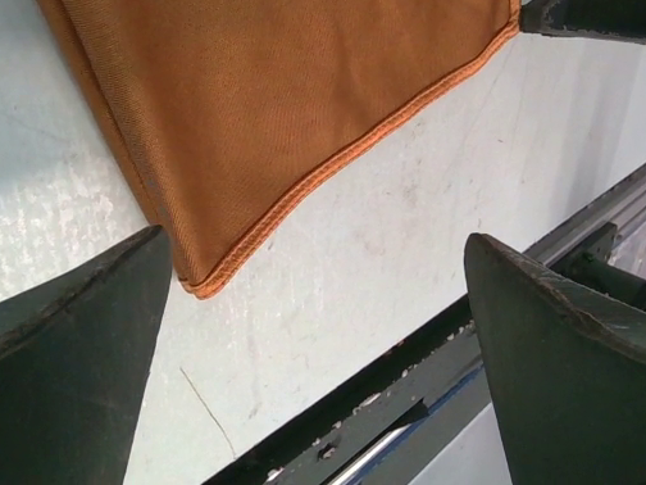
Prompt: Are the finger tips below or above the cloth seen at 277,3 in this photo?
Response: Below.

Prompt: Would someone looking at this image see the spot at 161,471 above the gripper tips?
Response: No.

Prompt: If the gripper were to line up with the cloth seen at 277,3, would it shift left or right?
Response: Left.

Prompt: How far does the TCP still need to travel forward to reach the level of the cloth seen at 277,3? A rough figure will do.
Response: 4 inches.

